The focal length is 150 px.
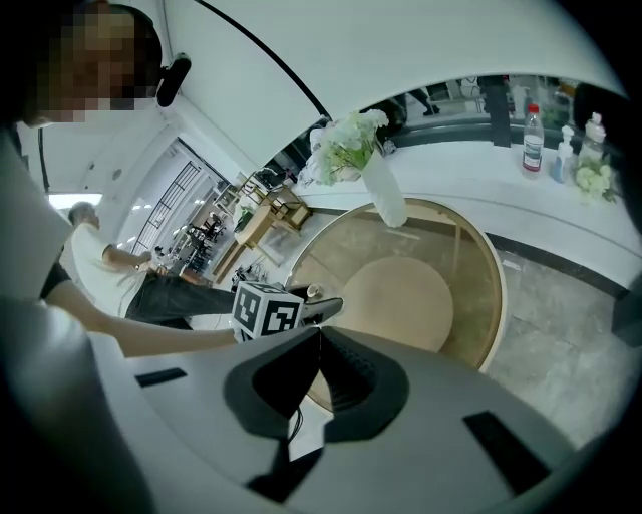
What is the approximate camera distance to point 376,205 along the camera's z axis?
1.167 feet

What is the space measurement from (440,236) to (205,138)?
3.04 metres

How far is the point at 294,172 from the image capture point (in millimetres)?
1673

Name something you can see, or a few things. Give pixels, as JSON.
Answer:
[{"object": "white counter", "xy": [523, 186]}]

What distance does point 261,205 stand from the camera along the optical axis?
1.82 meters

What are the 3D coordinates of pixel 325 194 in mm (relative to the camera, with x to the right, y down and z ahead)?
(34, -513, 1235)

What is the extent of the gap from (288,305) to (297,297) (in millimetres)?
19

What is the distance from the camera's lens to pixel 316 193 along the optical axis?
1.31 metres

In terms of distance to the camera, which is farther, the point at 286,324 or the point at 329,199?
the point at 329,199

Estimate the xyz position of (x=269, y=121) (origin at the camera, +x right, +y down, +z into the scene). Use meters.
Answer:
(-0.454, -1.158, 1.037)

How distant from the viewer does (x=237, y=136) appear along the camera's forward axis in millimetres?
1569

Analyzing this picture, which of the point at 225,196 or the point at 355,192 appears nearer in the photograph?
the point at 355,192

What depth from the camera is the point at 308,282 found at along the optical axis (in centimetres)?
63.1

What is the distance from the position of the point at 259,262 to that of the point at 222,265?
5.213 feet

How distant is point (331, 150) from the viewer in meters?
0.24

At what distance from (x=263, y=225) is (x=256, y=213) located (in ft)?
1.56

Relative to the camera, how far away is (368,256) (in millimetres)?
681

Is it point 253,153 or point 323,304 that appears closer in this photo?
point 323,304
